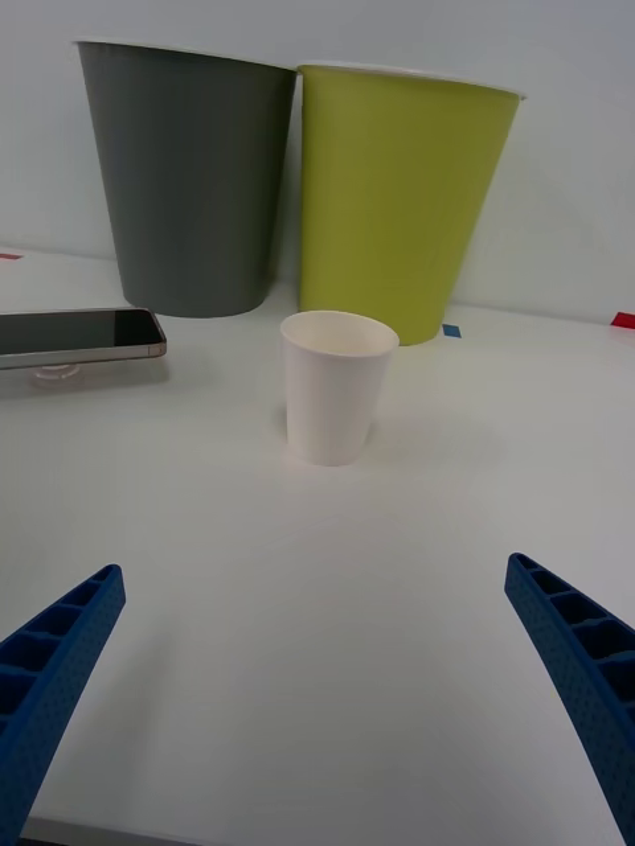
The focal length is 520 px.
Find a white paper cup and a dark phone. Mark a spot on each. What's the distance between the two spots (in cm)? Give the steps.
White paper cup: at (338, 386), depth ≈ 29.5 cm
Dark phone: at (80, 333), depth ≈ 38.0 cm
Gap across the image ≈ 19.1 cm
Depth gap = 38.0 − 29.5 = 8.5 cm
Distance = √(gap across the image² + depth gap²) = √(19.1² + 8.5²) = 20.9 cm
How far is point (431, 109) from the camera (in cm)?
39.5
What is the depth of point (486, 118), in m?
0.410
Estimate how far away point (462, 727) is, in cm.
19.9
